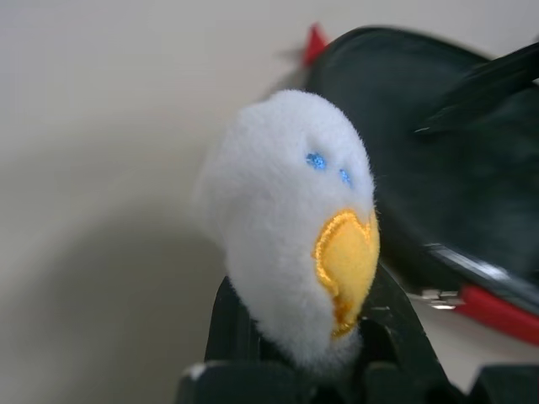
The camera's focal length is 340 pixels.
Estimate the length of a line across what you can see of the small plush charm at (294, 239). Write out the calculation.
True span ≈ 3.3 cm
Edge pixels: (228, 274), (372, 199)
Span in pixels = √((372 - 228)² + (274 - 199)²) = 162 px
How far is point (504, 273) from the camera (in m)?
0.112
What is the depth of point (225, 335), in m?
0.060
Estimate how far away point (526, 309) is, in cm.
10.7
